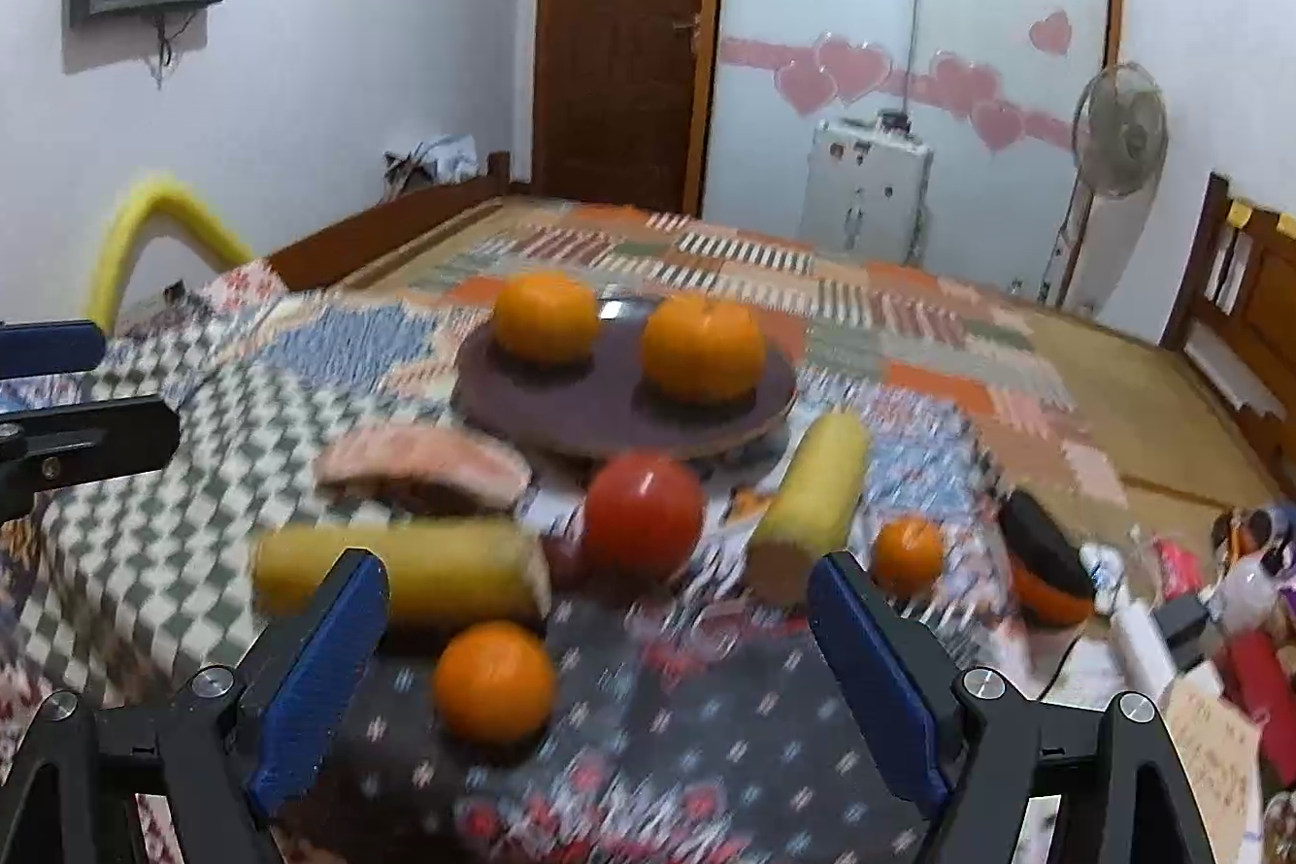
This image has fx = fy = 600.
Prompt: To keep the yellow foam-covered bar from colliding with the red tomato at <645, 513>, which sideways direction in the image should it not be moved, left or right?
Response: Right

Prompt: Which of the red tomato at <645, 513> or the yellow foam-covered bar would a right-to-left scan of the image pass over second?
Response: The yellow foam-covered bar

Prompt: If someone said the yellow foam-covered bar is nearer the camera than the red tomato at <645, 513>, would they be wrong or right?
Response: Wrong

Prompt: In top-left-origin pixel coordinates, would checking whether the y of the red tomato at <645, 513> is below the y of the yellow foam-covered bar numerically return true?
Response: No

